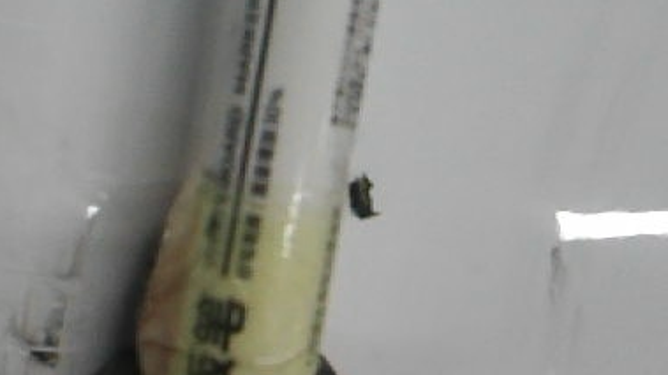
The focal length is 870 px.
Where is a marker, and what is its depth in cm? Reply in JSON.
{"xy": [230, 321], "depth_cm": 9.4}
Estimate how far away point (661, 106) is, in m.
0.143
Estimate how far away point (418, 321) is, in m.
0.137
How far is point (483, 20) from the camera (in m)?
0.134
